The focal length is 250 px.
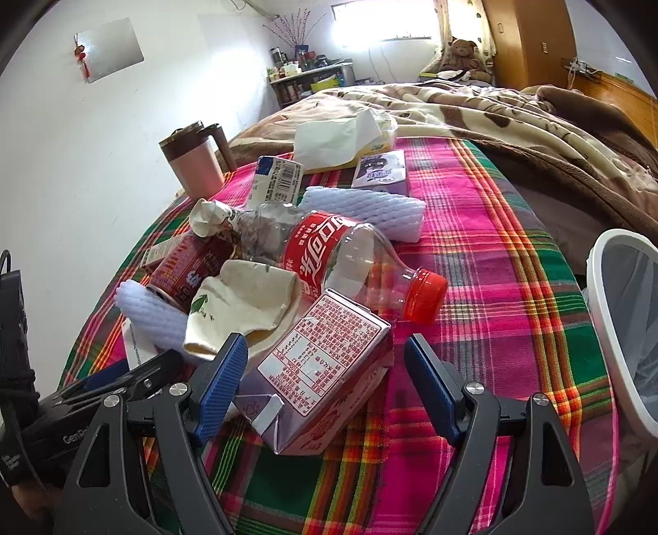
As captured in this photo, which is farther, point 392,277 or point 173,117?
point 173,117

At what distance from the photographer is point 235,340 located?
0.104 metres

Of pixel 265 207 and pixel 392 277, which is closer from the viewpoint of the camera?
pixel 392 277

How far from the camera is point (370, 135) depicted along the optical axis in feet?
0.831

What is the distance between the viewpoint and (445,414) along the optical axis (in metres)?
0.068

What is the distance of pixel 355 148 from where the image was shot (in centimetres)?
27.6

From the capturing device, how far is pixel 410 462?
94mm

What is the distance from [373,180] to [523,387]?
0.199 m

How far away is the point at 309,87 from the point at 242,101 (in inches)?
29.54

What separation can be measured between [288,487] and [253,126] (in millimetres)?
919

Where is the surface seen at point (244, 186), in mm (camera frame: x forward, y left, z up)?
(370, 123, 137)

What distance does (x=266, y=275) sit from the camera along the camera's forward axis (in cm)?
15.6

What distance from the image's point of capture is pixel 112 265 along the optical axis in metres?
0.904

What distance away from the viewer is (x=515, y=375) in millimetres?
106

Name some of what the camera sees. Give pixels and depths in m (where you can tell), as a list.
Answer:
- liner (616, 321)
- clear Coca-Cola bottle (342, 256)
- crumpled paper cup (243, 303): 0.166 m
- blanket (513, 123): 0.418 m

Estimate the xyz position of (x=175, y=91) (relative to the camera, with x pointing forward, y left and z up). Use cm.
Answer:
(102.8, 88.0, 109.1)

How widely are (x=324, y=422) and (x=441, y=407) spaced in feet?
0.161

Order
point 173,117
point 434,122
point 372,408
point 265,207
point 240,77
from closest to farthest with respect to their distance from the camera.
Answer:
point 372,408 → point 265,207 → point 434,122 → point 173,117 → point 240,77
